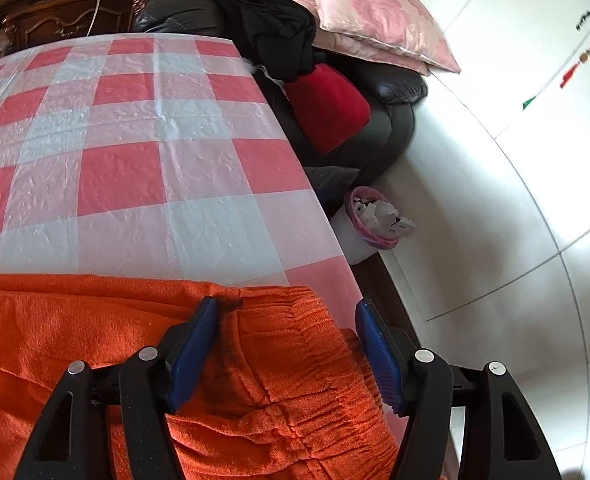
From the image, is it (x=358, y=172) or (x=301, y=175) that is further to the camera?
(x=358, y=172)

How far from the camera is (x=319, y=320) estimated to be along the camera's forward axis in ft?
0.388

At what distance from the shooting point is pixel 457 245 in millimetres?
788

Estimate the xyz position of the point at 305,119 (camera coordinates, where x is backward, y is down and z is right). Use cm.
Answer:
(-53.7, -26.3, 2.5)

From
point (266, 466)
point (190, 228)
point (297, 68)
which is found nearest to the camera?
point (266, 466)

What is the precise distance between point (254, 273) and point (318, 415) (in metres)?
0.082

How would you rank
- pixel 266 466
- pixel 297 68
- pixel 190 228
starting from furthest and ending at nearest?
1. pixel 297 68
2. pixel 190 228
3. pixel 266 466

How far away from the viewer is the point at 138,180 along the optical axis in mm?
138

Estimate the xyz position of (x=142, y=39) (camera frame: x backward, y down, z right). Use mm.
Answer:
(-220, -257, -192)

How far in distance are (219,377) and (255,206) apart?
0.106 metres

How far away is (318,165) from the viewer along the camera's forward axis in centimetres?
72.2

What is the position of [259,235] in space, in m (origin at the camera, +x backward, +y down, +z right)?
(-0.158, -0.003, -0.021)

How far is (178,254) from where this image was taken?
130 mm

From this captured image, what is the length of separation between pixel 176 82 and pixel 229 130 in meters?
0.086

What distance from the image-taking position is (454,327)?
82.0 cm

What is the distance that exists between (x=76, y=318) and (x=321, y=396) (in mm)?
115

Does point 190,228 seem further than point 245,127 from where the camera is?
No

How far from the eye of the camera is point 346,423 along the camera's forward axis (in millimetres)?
93

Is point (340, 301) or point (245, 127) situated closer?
point (340, 301)

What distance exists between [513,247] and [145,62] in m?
0.957

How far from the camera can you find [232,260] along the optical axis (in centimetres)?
14.3

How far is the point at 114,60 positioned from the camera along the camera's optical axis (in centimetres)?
18.1

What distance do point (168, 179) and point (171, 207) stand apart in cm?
2.1
